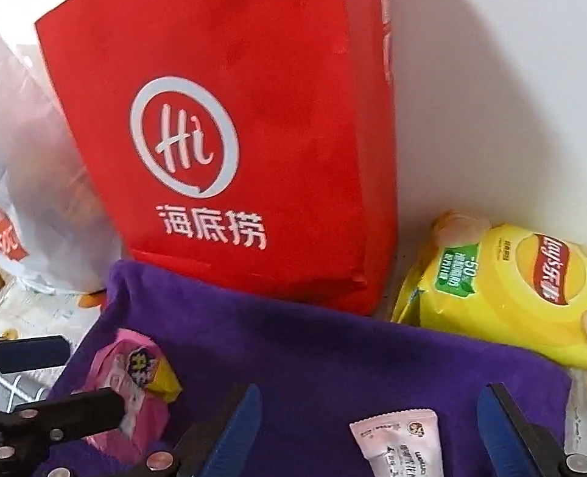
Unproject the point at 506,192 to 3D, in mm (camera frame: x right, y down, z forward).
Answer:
(169, -42, 268)

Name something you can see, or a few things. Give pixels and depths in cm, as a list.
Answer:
- yellow chip bag (521, 296): 21.9 cm

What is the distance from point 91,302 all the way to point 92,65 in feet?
0.81

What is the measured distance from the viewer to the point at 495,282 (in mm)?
228

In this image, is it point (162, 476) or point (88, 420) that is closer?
point (162, 476)

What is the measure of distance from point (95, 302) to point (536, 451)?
0.40m

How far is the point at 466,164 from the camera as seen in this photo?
0.27 m

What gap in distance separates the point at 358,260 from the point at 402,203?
0.11 m

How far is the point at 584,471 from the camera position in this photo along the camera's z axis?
0.05 m

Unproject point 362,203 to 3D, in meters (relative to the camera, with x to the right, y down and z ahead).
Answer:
(0.036, -0.019, 0.196)

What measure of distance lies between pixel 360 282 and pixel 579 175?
0.20 meters

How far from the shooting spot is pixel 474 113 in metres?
0.24

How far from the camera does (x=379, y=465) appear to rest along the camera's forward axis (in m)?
0.17

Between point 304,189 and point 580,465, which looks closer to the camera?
point 580,465

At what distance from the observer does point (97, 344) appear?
0.27 metres

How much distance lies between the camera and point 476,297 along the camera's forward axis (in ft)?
0.74

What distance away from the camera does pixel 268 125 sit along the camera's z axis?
18.7 cm

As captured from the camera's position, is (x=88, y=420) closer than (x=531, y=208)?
Yes
